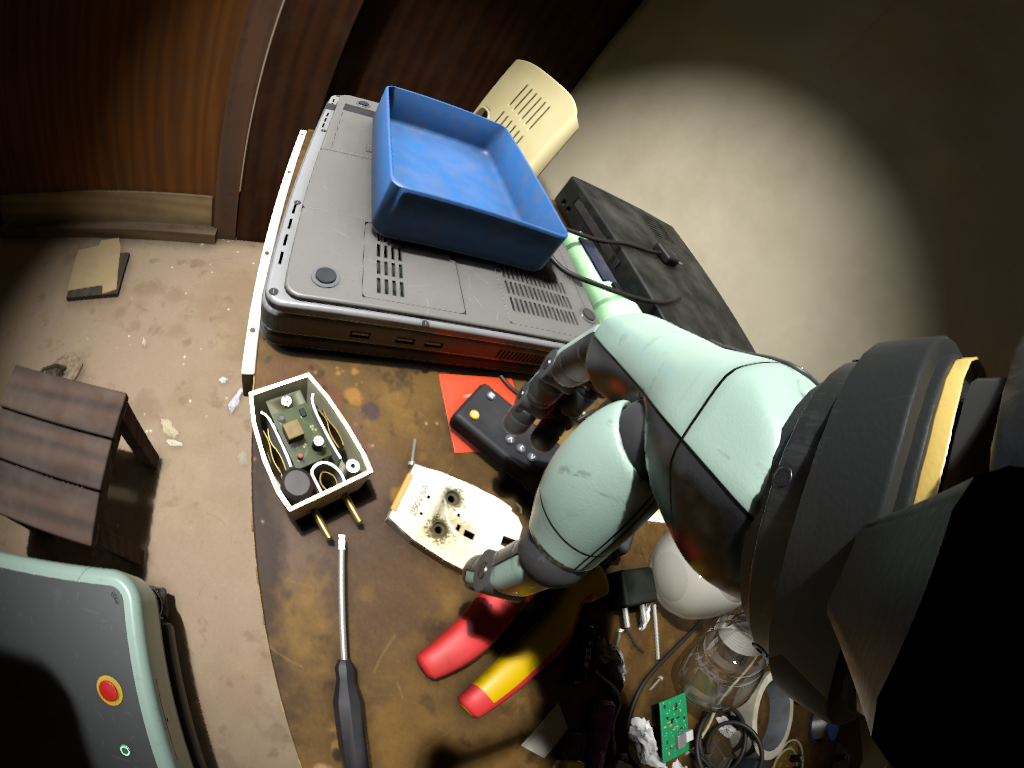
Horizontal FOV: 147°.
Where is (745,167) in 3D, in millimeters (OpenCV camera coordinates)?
(478, -443, 637)

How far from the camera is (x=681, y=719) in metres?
0.196

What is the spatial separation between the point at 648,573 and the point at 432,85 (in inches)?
52.37

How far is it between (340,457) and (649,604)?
242 mm

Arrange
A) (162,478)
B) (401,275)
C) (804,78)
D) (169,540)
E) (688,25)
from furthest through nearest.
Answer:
(688,25)
(162,478)
(169,540)
(804,78)
(401,275)

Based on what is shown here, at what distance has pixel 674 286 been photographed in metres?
0.472

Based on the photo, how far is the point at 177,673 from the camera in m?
0.395

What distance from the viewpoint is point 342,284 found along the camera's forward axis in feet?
0.717

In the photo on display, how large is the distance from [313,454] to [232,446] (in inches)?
32.05

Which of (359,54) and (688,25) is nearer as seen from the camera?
(688,25)

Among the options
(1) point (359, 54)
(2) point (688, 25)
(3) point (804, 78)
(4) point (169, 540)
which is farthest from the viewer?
(1) point (359, 54)

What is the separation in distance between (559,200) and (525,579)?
1.776 feet

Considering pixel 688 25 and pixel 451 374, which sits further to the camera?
pixel 688 25

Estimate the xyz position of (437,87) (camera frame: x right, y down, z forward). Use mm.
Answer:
(-232, -922, 991)

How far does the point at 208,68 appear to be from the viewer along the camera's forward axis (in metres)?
0.565

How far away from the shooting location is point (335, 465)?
0.194 meters

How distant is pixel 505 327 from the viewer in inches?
10.75

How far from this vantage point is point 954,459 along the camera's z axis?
2.4 centimetres

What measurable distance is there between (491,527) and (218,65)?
119.0 cm

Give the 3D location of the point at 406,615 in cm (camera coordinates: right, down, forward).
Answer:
(-5.5, 12.1, 17.9)

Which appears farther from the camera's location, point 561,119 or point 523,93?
point 523,93

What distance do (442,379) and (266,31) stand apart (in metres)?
1.022

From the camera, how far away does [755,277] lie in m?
0.641
